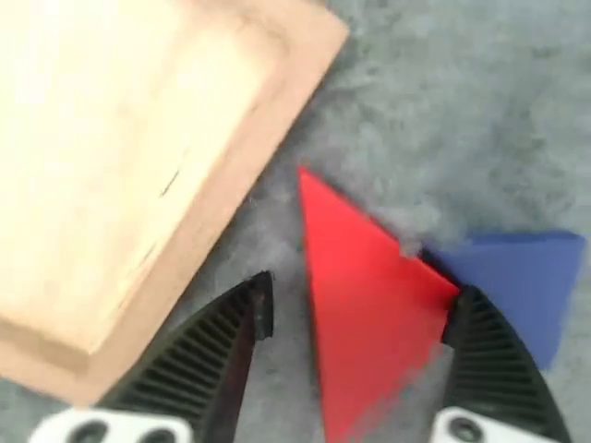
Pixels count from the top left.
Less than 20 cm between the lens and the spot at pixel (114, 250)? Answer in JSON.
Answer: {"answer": true}
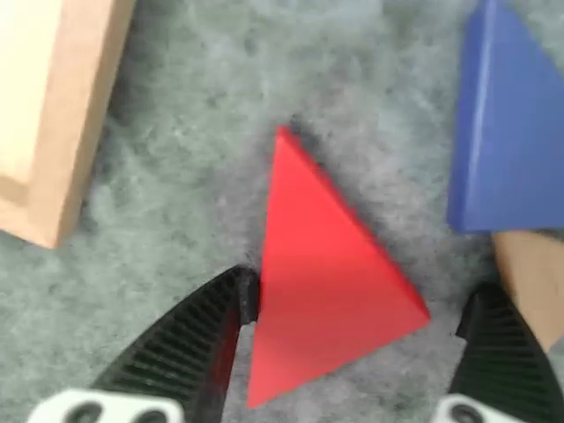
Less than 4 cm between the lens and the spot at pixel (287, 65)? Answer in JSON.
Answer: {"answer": false}
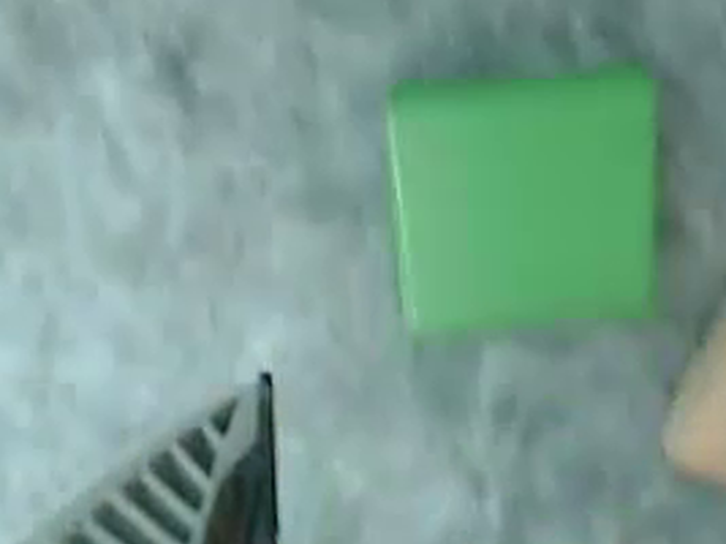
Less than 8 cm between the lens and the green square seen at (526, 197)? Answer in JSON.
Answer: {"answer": false}
